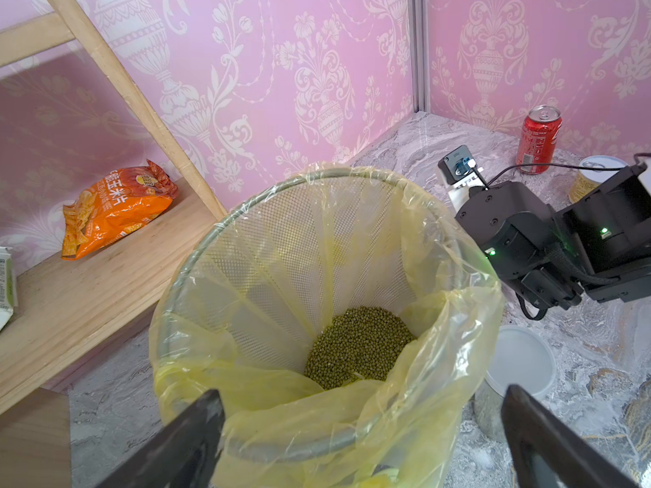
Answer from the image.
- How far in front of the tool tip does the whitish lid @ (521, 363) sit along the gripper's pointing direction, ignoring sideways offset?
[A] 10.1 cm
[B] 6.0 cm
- A
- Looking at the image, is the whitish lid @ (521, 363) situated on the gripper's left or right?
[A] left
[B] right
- B
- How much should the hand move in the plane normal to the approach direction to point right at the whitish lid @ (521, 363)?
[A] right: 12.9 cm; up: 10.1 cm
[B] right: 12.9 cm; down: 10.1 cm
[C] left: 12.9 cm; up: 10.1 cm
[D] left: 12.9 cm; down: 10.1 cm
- B
